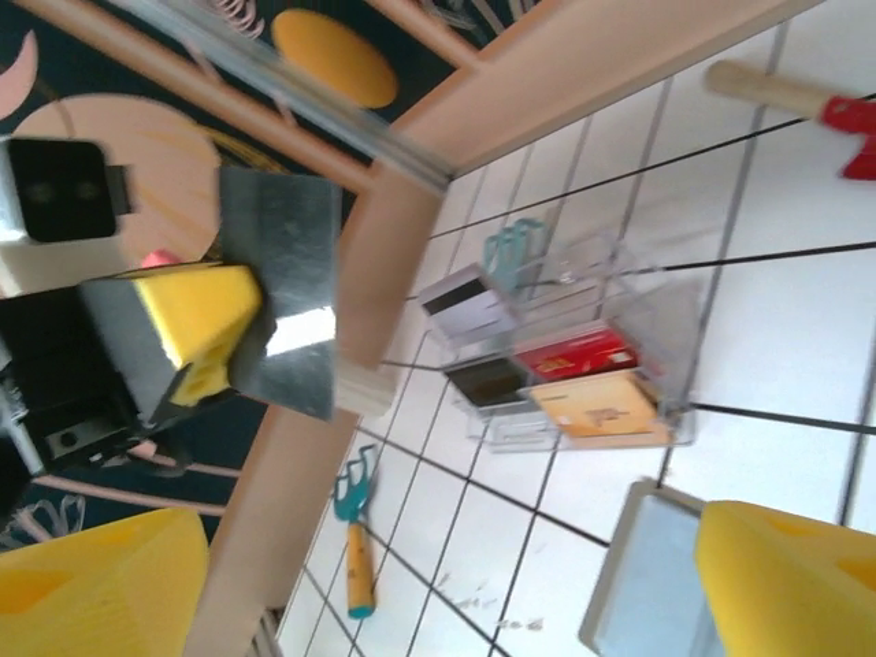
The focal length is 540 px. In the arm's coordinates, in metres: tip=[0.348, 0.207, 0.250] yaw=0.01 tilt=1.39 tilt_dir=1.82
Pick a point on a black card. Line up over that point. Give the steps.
Black card: pixel (281, 274)
Going straight down, the gripper lands: right of the image
Gap right in the image ≈ -0.052 m
Gap up in the image ≈ 0.105 m
Image right, in the arm's axes = (cos(yaw), sin(yaw)) = (cos(0.01), sin(0.01)) = (1.000, 0.010)
Image up, in the arm's axes = (-sin(yaw), cos(yaw)) = (-0.010, 1.000)
Move = gap right × image right + gap up × image up = -0.052 × (1.000, 0.010) + 0.105 × (-0.010, 1.000) = (-0.053, 0.104) m
New position = tip + move = (0.348, 0.207) + (-0.053, 0.104) = (0.295, 0.311) m
Length of the move = √((-0.053)² + 0.104²) = 0.117 m
Lined up already (within 0.02 m)? 0.117 ≥ 0.02, so no
